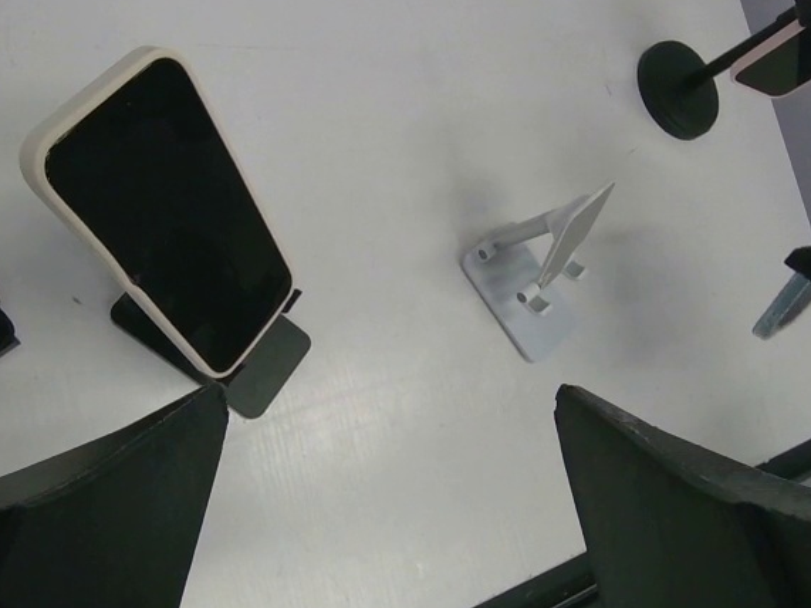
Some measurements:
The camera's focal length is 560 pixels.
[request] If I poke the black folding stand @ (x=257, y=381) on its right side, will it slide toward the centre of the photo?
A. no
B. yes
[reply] A. no
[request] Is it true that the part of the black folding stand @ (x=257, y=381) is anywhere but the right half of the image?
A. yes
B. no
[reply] A. yes
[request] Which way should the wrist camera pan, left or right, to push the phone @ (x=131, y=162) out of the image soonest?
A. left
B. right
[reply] B. right
